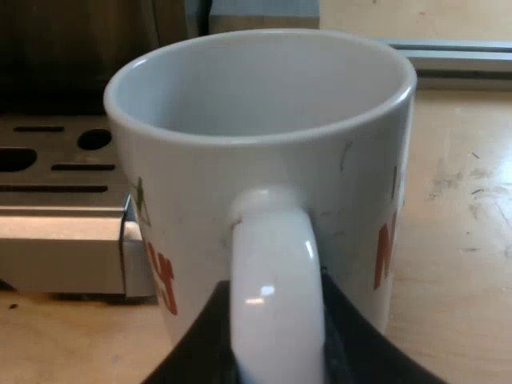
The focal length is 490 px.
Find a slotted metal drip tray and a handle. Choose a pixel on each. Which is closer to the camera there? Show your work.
Slotted metal drip tray: at (57, 192), depth ≈ 25.4 cm
Handle: at (272, 288), depth ≈ 8.5 cm
Depths: 8.5 < 25.4
Answer: handle
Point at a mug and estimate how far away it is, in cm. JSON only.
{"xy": [265, 160], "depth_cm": 10.2}
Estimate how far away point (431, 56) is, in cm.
38.9
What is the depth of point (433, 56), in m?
0.389
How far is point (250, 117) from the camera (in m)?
0.170
